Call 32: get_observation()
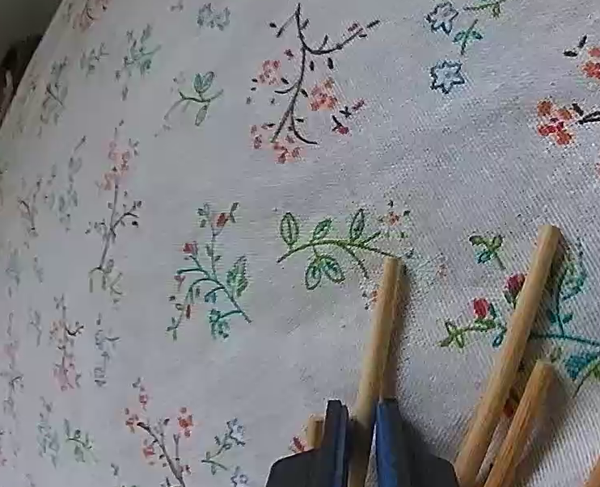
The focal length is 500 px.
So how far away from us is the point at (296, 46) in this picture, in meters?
0.154
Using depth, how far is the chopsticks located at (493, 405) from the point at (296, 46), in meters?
0.122
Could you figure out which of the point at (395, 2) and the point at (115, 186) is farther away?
point at (115, 186)
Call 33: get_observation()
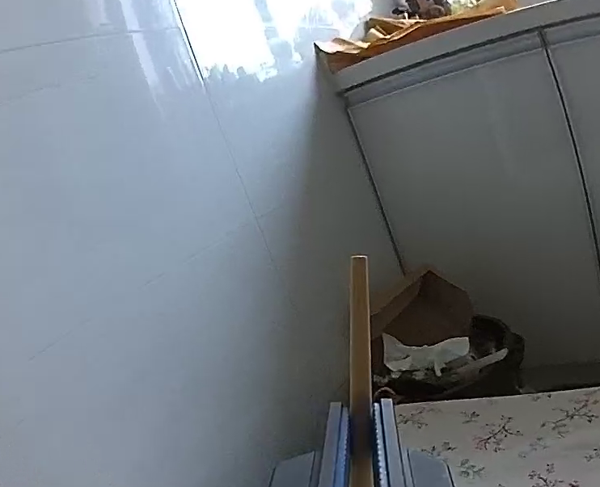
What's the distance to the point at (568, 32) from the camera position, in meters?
0.681
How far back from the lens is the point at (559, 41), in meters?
0.694
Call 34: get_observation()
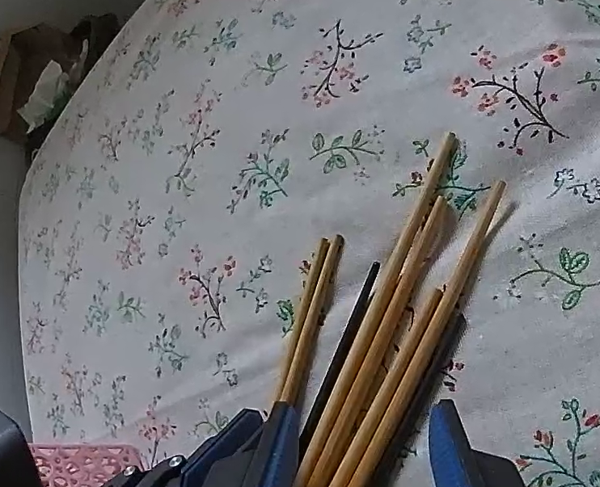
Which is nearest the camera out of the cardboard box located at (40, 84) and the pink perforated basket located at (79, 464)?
pink perforated basket
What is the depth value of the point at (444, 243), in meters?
0.197
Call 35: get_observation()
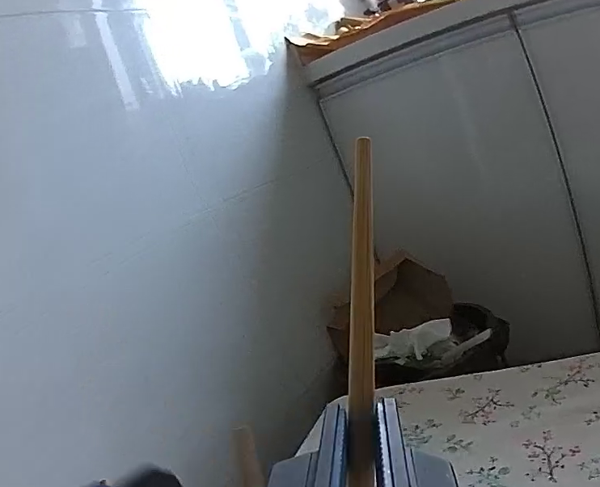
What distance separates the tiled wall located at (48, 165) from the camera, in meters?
0.459
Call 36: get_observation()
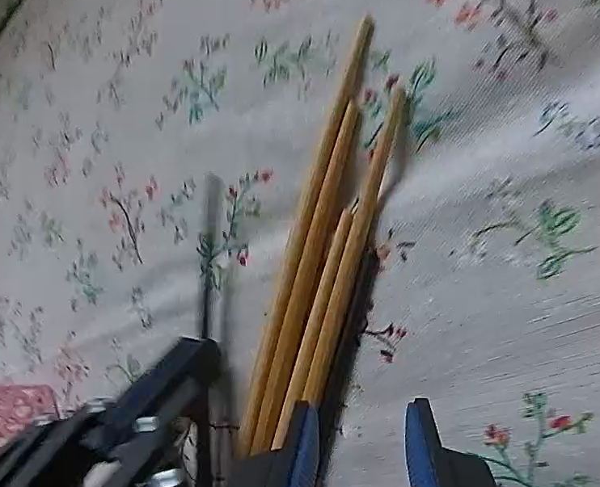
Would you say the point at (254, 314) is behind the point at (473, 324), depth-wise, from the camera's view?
Yep
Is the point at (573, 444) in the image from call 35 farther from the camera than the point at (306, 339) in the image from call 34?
Yep
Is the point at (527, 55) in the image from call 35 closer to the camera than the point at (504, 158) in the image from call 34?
Nope
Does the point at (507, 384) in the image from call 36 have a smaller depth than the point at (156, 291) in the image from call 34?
Yep
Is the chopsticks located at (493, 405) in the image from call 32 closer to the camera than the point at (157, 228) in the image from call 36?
Yep
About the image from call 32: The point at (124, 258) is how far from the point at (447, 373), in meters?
0.154
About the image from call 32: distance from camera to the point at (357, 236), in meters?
0.131
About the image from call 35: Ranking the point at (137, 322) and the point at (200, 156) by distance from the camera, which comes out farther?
point at (200, 156)
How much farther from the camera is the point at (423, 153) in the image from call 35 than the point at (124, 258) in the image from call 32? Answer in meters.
0.657
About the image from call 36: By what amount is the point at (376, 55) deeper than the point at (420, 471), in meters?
0.085
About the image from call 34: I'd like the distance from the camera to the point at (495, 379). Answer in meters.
0.169
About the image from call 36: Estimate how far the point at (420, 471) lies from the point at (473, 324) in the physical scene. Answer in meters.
0.060
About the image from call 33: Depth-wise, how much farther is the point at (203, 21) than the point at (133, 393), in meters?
0.185
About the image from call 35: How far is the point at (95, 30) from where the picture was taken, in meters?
0.538
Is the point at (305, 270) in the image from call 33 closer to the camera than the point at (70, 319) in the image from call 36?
Nope
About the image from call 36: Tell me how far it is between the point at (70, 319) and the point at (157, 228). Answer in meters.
0.096
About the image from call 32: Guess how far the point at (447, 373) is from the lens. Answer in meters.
0.110
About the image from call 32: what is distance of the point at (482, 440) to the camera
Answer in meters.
0.098
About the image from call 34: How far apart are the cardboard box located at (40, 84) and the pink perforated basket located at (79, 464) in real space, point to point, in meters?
0.557
